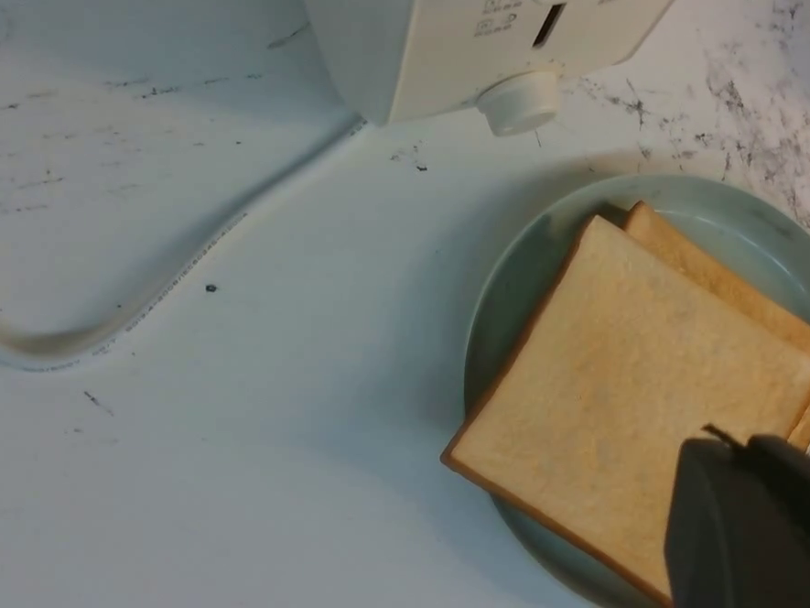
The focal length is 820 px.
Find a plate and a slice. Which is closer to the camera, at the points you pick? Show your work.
Plate: at (729, 222), depth: about 37.6 cm
Slice: at (644, 363), depth: about 32.6 cm
Compare the depths: 32.6 < 37.6
Closer: slice
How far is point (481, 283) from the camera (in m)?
0.355
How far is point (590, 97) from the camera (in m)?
0.379
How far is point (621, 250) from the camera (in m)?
0.332
